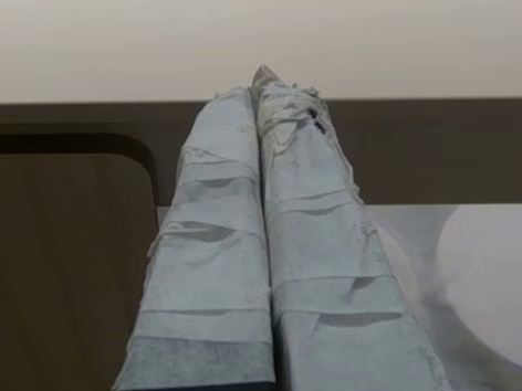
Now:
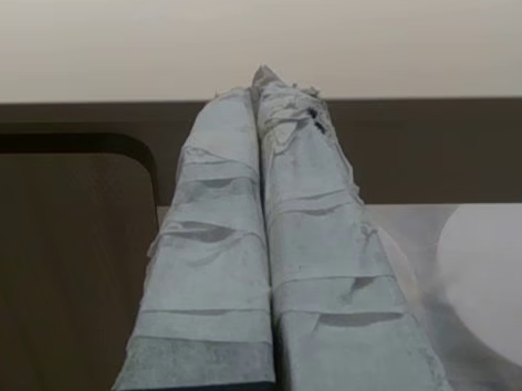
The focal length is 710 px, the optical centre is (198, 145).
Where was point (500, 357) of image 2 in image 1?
[500, 357]
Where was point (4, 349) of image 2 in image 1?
[4, 349]
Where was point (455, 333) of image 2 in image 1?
[455, 333]
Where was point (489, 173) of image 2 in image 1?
[490, 174]
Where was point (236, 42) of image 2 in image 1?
[236, 42]
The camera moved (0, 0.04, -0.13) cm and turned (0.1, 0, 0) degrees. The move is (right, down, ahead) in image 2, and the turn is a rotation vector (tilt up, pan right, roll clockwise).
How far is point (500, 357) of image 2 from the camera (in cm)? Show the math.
Match in image 1: (500, 357)
Lens distortion: small
Without the rotation = (500, 357) rotated by (-0.1, 0, 0) degrees = (500, 358)
Shift in y = 358 - 357 = 1 px, too small to triangulate
Depth by eye ~ 68.8 cm
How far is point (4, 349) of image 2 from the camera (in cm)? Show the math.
Match in image 1: (4, 349)
Lens distortion: small
Without the rotation = (4, 349) rotated by (-0.1, 0, 0) degrees = (4, 350)
Shift in y = 350 - 349 = 1 px, too small to triangulate
Depth by eye ~ 56.0 cm
